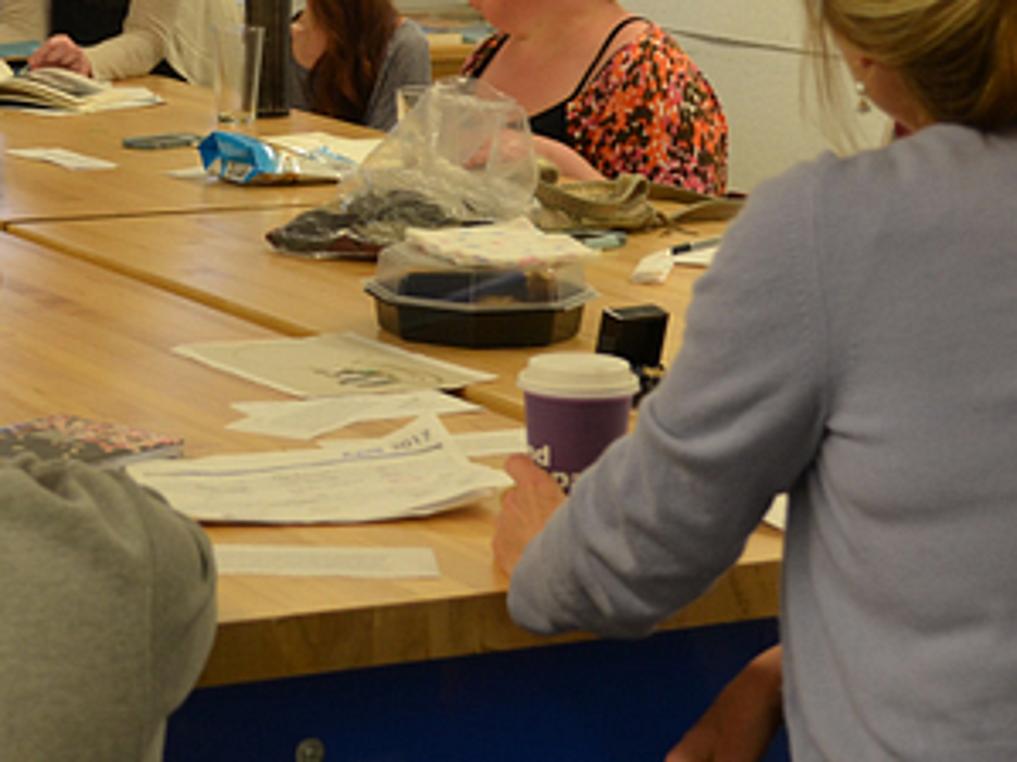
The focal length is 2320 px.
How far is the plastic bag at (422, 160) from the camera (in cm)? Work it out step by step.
Opposite edges: (268, 236), (538, 170)
Physical size: about 32.1 cm
Apparent size = sqrt((538 - 268)^2 + (236 - 170)^2) = 278 px
Depth = focal length * physical size / apparent size = 2320 * 32.1 / 278 = 267.9 cm
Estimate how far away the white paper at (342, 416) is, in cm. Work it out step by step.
Opposite edges: (229, 424), (476, 405)
Physical size: about 21.0 cm
Apparent size = sqrt((476 - 229)^2 + (424 - 405)^2) = 248 px
Depth = focal length * physical size / apparent size = 2320 * 21.0 / 248 = 196.5 cm
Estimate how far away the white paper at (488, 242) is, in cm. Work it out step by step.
Opposite edges: (410, 246), (580, 242)
Physical size: about 16.8 cm
Apparent size = sqrt((580 - 410)^2 + (246 - 242)^2) = 170 px
Depth = focal length * physical size / apparent size = 2320 * 16.8 / 170 = 229.3 cm
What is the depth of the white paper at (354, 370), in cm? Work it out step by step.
Opposite edges: (176, 350), (491, 377)
Physical size: about 29.5 cm
Apparent size = sqrt((491 - 176)^2 + (377 - 350)^2) = 316 px
Depth = focal length * physical size / apparent size = 2320 * 29.5 / 316 = 216.6 cm
